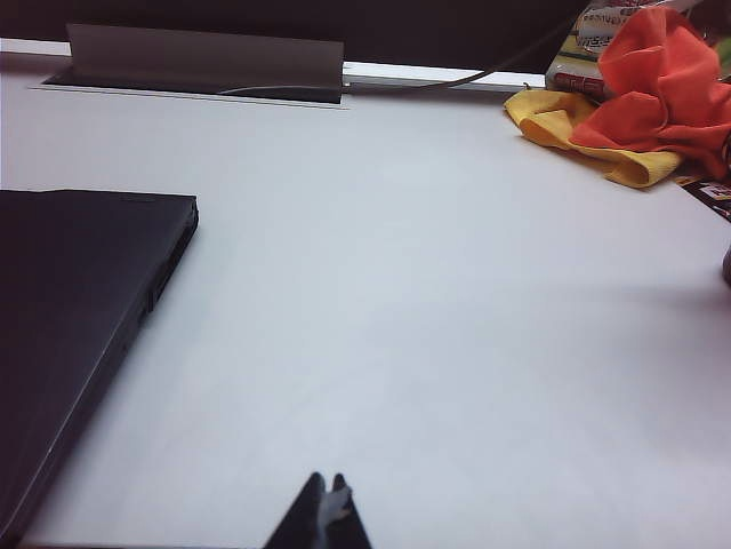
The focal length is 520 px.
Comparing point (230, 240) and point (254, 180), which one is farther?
point (254, 180)

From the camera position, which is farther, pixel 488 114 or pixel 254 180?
pixel 488 114

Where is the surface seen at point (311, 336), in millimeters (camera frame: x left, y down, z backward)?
(36, 38, -305)

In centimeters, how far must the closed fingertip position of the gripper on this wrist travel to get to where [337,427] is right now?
16.2

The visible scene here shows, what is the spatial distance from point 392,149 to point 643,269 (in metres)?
0.275

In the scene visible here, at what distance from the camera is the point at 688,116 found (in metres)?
0.528

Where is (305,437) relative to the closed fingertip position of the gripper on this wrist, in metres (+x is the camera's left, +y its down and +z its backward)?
(0.023, 0.041, -0.152)

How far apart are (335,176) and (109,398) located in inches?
11.38

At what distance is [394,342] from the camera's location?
1.001ft

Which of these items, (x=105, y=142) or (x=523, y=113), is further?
(x=523, y=113)

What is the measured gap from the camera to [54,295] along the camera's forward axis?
28.7cm

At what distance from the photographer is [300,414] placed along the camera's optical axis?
0.259m

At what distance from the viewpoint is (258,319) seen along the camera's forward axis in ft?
1.031

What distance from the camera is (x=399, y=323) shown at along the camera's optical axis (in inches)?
12.56

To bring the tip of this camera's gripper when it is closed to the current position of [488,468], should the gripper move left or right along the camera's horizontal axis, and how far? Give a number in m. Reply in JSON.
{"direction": "right", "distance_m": 0.062}

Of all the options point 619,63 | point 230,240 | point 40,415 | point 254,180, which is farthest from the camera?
point 619,63

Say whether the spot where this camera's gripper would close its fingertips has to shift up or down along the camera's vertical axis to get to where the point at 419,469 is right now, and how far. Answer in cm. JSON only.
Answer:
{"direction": "down", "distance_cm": 5.2}

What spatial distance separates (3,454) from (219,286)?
0.153 metres

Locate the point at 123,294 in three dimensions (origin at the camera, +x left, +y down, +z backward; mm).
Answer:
(138, 12, -291)

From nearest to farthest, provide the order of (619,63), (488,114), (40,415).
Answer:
(40,415) → (619,63) → (488,114)

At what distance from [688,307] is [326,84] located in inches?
21.85

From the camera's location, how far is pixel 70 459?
0.231m

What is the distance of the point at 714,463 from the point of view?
0.249 meters

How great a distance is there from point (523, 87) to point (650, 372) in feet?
1.799

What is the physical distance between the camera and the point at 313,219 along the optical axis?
41.8 centimetres

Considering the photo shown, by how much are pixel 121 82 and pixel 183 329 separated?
1.675 ft

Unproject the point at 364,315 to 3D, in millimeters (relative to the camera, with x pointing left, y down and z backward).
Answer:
(4, 26, -324)
